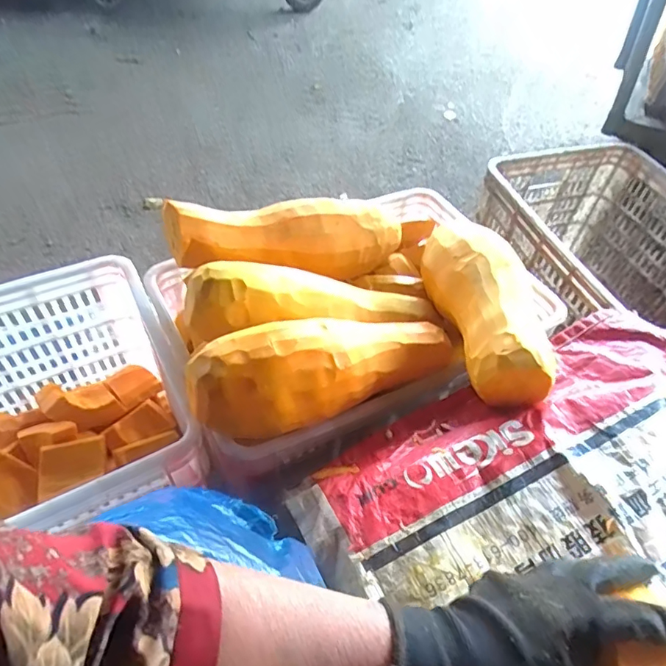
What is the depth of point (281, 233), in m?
0.674
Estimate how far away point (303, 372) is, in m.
0.525
